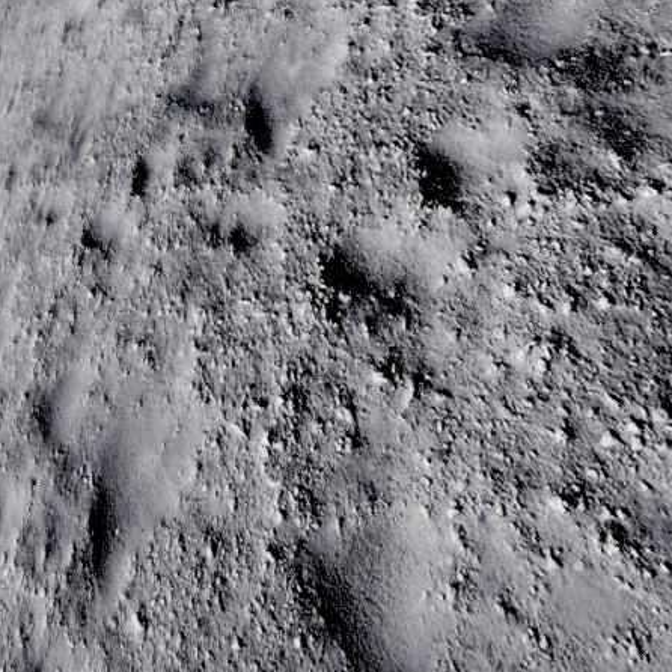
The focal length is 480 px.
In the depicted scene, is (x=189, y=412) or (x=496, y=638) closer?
(x=496, y=638)

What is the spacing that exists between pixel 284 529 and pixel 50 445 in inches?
128

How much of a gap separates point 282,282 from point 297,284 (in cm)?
18

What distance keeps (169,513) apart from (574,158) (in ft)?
13.2

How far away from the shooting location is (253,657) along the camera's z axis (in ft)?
11.1

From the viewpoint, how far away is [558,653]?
244cm

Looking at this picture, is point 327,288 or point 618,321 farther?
point 327,288

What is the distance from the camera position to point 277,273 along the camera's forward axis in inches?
165

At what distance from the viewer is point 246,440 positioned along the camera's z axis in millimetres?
3899

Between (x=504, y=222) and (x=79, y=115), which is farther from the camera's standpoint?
(x=79, y=115)

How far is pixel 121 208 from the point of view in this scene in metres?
6.02

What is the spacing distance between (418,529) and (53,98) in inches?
372

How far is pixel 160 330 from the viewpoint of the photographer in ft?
16.1

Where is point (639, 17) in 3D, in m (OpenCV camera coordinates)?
(2.04, -2.14, 2.93)

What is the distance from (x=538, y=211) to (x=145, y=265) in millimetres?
4150

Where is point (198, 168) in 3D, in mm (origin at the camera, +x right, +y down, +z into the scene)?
(-1547, -1910, 5337)

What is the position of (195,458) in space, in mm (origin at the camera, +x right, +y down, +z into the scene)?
(-1148, 983, 4154)

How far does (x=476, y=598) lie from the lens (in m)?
2.70

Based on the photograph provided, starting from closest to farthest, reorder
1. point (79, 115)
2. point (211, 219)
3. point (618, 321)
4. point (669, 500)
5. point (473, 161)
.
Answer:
point (669, 500) < point (618, 321) < point (473, 161) < point (211, 219) < point (79, 115)

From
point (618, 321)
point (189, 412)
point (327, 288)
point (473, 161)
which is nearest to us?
point (618, 321)

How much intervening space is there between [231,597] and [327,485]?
1.06 m

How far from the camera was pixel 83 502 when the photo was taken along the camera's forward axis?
189 inches

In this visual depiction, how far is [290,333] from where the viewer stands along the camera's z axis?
12.9 feet
